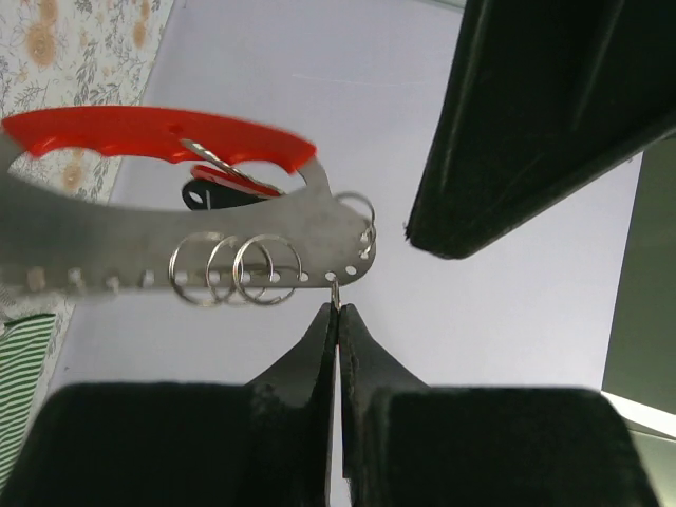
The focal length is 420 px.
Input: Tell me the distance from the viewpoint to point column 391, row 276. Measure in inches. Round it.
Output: 29 in
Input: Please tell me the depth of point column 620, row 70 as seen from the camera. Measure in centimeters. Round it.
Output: 7 cm
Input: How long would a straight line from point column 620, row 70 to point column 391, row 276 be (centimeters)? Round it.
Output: 66 cm
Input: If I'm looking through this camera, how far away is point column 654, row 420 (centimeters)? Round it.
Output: 107 cm
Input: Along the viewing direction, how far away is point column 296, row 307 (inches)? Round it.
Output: 28 in
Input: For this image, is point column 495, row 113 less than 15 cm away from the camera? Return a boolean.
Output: True
